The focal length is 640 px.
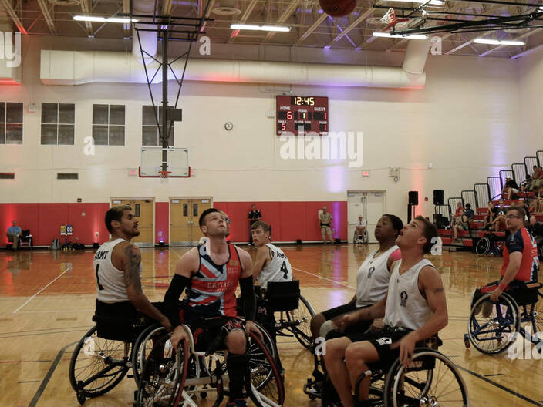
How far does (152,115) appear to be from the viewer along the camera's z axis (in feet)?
67.4

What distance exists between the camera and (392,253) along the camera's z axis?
4015 millimetres

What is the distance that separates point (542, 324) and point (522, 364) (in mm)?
1594

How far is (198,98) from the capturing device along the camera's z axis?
68.2 ft

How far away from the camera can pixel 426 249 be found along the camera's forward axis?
356 centimetres

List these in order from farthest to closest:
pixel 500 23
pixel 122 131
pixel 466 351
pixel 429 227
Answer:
pixel 122 131 > pixel 500 23 > pixel 466 351 > pixel 429 227

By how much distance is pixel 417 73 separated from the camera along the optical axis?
20934mm

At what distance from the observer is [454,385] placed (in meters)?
4.44

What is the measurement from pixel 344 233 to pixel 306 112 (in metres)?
4.31

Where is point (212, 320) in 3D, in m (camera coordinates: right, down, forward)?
(-0.33, 0.67, 3.75)

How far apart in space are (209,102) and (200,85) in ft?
2.08

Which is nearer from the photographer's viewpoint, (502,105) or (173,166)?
(173,166)

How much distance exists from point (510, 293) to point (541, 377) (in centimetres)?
86

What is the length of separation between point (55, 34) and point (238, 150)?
6762mm

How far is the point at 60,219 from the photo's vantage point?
20406mm

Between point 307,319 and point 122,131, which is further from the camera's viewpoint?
point 122,131

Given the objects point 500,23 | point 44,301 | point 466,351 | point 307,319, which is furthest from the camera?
point 500,23

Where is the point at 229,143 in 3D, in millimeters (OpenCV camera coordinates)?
(-1344, -1963, 20980)

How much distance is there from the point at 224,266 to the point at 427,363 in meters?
1.35

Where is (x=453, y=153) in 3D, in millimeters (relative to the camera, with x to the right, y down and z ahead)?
(6355, -1738, 21815)

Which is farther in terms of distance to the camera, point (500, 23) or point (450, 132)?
point (450, 132)

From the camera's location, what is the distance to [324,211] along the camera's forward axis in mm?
21211

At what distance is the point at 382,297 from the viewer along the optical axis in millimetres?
4021
